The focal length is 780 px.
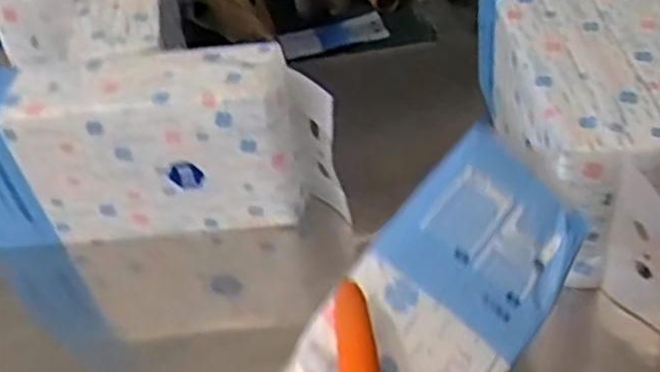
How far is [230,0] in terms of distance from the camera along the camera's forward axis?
45.03 inches

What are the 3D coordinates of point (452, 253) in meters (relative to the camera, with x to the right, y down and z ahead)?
(0.063, 0.034, 0.396)

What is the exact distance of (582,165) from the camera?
590 mm

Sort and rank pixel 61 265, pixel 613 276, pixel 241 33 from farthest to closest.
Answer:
pixel 241 33, pixel 61 265, pixel 613 276

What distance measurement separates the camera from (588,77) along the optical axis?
648 mm

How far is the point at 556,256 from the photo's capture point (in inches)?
15.90

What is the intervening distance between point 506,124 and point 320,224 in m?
0.215

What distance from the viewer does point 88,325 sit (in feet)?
2.938

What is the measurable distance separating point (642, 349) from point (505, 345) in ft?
1.125

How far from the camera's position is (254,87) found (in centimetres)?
69.4

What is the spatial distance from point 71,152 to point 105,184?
44mm

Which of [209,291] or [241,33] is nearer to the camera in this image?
[209,291]

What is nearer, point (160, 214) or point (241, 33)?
point (160, 214)

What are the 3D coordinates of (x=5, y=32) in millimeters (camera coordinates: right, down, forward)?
(-337, -159, 863)

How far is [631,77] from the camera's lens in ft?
2.119

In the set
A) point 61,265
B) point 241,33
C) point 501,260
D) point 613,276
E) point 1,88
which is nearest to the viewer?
point 501,260

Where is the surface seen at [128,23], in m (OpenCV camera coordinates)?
(-0.196, -0.158, 0.799)

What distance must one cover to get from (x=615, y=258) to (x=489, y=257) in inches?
11.15

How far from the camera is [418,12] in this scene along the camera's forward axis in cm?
240.3

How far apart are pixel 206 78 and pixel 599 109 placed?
335 millimetres

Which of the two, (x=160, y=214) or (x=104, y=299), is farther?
(x=104, y=299)

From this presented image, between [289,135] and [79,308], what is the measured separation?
12.97 inches

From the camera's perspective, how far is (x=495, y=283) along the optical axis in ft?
1.289
